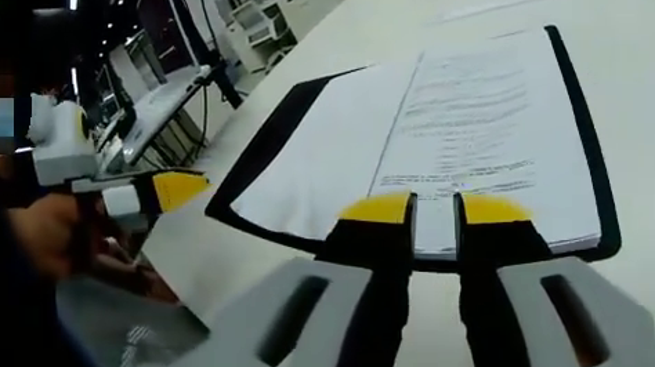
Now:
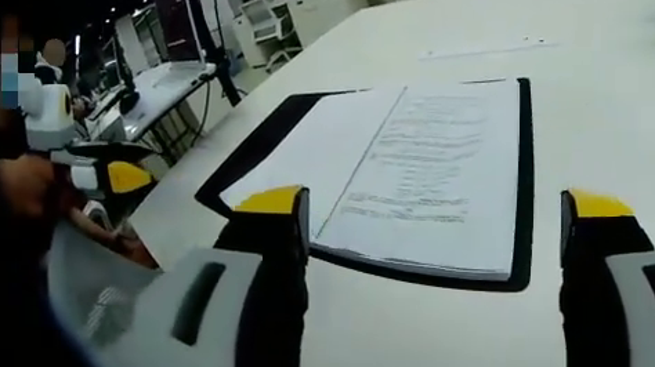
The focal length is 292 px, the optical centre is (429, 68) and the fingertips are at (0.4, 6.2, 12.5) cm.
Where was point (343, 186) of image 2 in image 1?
[373, 171]
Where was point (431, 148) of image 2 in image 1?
[469, 110]
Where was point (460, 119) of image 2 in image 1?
[494, 74]
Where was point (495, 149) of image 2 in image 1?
[543, 101]
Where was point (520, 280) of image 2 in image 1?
[610, 244]
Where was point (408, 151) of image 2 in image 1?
[442, 117]
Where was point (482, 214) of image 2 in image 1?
[552, 174]
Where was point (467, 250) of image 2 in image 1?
[547, 218]
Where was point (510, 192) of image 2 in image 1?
[576, 145]
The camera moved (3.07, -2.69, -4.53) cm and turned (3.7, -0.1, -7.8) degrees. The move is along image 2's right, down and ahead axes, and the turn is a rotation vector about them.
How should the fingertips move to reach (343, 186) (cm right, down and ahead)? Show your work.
Same point in image 1: (373, 171)
Lens distortion: too large to triangulate
Estimated depth ≈ 30.1 cm
Right of the camera ≈ -9.7 cm
Down from the camera ≈ 13.4 cm
Offset = (right, down, depth) - fingertips = (-9.7, 13.4, 30.1) - (0.4, 6.2, 12.5) = (-10.1, 7.2, 17.6) cm
Between the fingers? no
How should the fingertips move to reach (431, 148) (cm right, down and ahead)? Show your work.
Same point in image 1: (469, 110)
Lens distortion: small
Without the rotation = (469, 110) rotated by (-3.7, 0.1, 7.8) degrees = (463, 135)
Disparity in x = 463 - 431 = 32 px
Pixels from centre = 463 - 429 = 34 px
Depth = (focal length · move right - pixels from centre · move ahead) / disparity = (292 · 3.07 - 34 · (-4.53)) / 32 = (896.44 - (-154.02)) / 32 = 1050.46 / 32 = 32.8 cm
Right of the camera ≈ 0.3 cm
Down from the camera ≈ 9.2 cm
Offset = (right, down, depth) - fingertips = (0.3, 9.2, 32.8) - (0.4, 6.2, 12.5) = (-0.1, 3.0, 20.3) cm
Between the fingers? no
